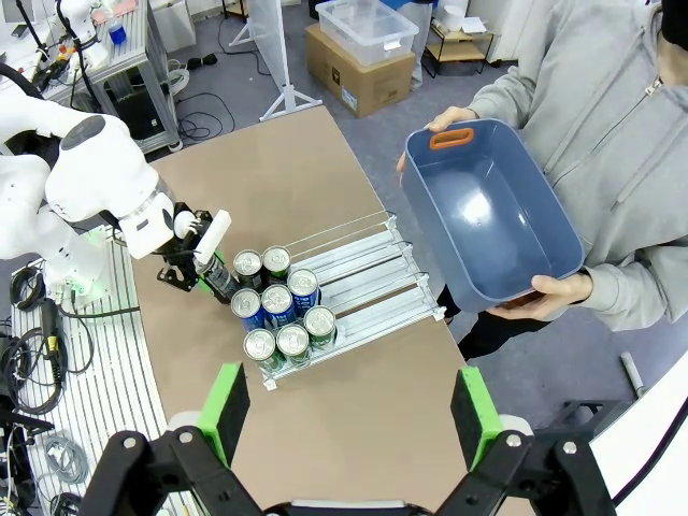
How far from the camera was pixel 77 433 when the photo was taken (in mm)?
759

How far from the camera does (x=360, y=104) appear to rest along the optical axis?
2048mm

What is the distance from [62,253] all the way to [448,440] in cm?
97.4

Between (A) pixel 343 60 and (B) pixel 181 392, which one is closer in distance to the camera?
(B) pixel 181 392

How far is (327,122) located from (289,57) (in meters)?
1.821

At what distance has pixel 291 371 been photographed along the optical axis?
71.4cm

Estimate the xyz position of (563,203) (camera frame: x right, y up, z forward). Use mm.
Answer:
(355, 103, 544)

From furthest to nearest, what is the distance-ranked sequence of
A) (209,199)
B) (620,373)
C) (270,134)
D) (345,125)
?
(345,125), (620,373), (270,134), (209,199)

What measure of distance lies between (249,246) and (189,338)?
0.238 metres

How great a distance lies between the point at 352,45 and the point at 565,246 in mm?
1719

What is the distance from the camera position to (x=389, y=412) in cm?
69.2

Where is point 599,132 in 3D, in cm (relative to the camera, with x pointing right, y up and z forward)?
(36.7, 19.3, 44.2)

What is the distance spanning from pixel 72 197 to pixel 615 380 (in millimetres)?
2180

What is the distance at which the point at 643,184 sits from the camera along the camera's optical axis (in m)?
0.400

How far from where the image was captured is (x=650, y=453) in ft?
2.057

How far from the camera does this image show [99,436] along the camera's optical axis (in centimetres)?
76.2

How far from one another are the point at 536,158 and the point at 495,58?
2.259 metres

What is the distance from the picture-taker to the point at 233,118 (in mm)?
2169

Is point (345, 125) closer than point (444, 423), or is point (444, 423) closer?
point (444, 423)

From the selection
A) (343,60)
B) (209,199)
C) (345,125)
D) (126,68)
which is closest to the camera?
(209,199)

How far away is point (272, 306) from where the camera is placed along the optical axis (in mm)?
627

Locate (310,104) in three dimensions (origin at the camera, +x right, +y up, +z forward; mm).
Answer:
(-193, 979, 2183)

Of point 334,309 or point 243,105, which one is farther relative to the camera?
point 243,105
